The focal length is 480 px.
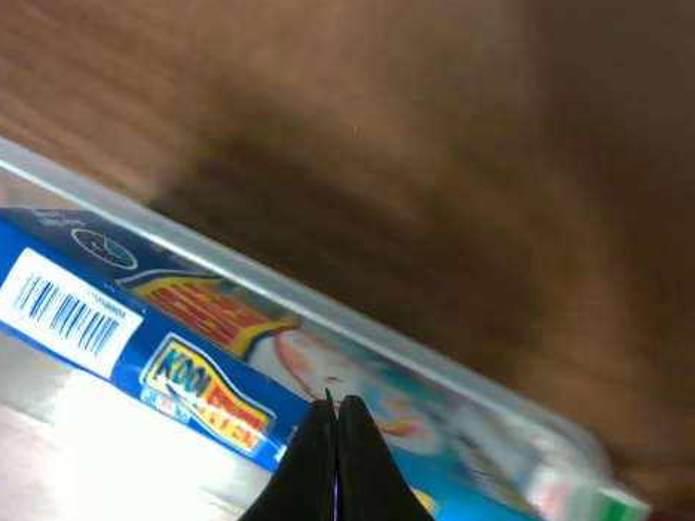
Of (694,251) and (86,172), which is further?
(694,251)

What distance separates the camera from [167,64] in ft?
0.715

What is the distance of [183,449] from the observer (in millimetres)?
229

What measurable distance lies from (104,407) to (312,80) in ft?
0.599

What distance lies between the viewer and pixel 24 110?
21.3 cm

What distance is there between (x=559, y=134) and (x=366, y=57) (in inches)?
3.98

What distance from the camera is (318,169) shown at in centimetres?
22.7

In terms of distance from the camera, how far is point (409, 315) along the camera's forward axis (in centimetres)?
23.5

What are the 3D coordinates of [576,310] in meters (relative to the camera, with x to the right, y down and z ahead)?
(0.115, 0.025, 0.243)

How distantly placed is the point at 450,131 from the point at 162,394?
0.573 feet

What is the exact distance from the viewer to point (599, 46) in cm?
23.6

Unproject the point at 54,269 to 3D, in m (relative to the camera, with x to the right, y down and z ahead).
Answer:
(-0.077, 0.002, 0.123)

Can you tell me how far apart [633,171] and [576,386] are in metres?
0.111

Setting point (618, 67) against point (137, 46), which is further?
point (618, 67)

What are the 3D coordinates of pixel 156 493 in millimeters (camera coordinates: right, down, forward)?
(-92, 112, 229)

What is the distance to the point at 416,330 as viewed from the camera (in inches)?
9.29

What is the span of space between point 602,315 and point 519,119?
0.107 metres

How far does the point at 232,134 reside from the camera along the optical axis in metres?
0.222

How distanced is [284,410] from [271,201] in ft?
0.396

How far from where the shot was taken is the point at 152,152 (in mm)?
220
